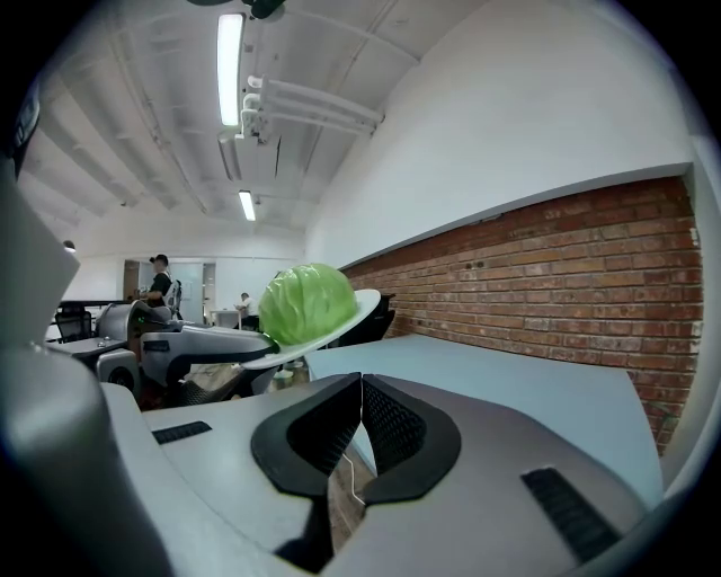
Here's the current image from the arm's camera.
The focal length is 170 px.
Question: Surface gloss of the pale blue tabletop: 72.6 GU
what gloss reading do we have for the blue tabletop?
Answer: The blue tabletop's gloss is listed as 72.6 GU.

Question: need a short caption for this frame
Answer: A gripper's view of a cabbage on a white plate beside a second robot arm in a bright workspace.

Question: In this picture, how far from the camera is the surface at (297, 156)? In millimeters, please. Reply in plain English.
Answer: Around 2062 millimetres.

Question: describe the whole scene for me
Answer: A wrist camera looks past a black-fingered gripper at another robot arm, with a green cabbage on a white plate in front of it. A pale blue table runs alongside a wall that is brick below and white above. Two people are in the background of a white room with strip lights on the ceiling.

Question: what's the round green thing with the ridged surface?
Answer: It looks like a cabbage, possibly a fake one given the glossy surface.

